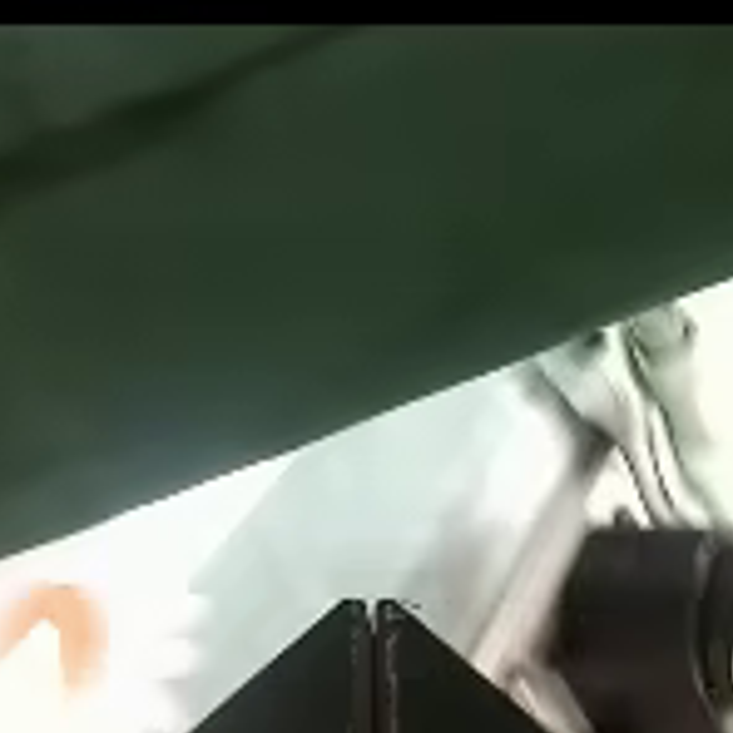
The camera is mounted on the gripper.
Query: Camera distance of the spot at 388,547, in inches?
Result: 19.1
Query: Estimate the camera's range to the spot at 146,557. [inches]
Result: 15.2
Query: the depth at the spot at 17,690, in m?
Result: 0.341
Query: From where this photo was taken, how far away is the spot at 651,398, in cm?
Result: 61.2
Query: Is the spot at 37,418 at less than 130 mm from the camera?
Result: no
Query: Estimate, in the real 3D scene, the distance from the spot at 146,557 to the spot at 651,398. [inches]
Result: 12.6
